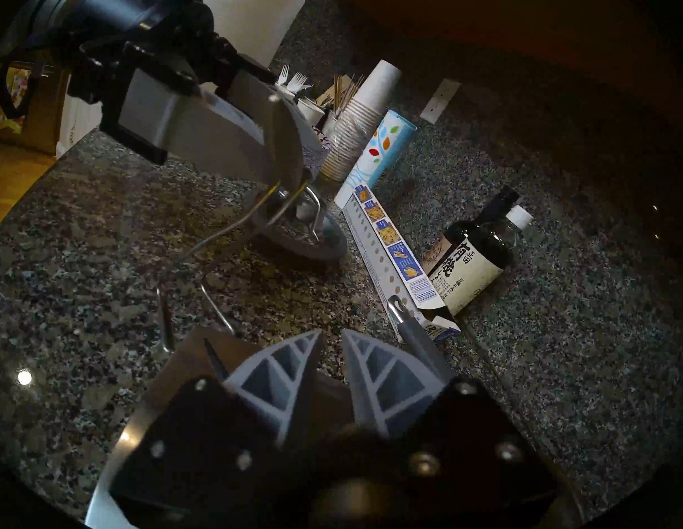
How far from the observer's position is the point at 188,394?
69 mm

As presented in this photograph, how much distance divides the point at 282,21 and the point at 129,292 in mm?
390

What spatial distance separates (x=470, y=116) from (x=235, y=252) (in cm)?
54.8

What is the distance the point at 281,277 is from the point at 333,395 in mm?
146

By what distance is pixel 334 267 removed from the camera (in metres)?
0.39

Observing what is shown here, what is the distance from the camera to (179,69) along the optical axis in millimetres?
86

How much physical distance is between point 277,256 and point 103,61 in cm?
26.7

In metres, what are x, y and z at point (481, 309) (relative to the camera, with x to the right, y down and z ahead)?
(0.235, 0.076, 0.446)

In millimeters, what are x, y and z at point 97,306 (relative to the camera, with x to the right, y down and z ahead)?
(-180, 32, 172)

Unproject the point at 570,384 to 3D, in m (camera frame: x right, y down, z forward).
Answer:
(0.304, 0.160, 0.311)

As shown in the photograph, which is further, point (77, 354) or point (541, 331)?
point (541, 331)

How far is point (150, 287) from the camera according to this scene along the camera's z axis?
0.691ft

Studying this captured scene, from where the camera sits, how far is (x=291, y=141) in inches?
4.57

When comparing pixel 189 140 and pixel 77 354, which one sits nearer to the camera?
pixel 189 140

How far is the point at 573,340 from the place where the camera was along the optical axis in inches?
12.71

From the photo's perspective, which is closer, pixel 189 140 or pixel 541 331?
pixel 189 140

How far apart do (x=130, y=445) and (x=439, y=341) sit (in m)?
0.33

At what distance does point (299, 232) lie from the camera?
14.28 inches

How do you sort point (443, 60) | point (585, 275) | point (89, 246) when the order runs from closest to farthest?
point (89, 246)
point (585, 275)
point (443, 60)

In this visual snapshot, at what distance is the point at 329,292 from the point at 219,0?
37.7cm

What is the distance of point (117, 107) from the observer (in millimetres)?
87

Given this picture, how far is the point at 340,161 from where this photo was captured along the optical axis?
648mm

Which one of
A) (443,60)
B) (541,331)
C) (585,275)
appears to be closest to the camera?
(585,275)
